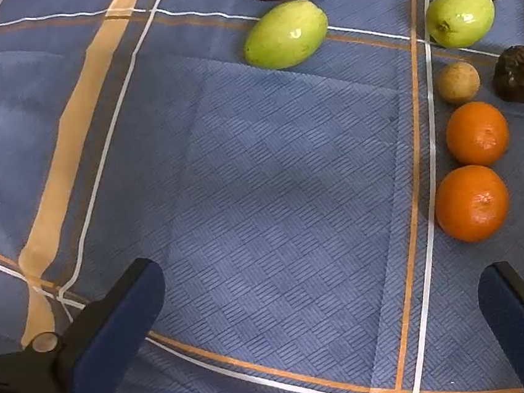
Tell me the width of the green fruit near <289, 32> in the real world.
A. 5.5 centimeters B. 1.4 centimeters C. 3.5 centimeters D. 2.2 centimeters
C. 3.5 centimeters
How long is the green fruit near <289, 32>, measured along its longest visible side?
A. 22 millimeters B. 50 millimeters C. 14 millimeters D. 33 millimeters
B. 50 millimeters
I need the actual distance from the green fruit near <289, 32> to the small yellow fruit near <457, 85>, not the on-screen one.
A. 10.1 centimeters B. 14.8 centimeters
A. 10.1 centimeters
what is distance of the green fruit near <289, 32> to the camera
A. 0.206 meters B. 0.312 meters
A. 0.206 meters
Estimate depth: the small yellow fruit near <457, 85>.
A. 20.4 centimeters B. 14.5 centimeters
A. 20.4 centimeters
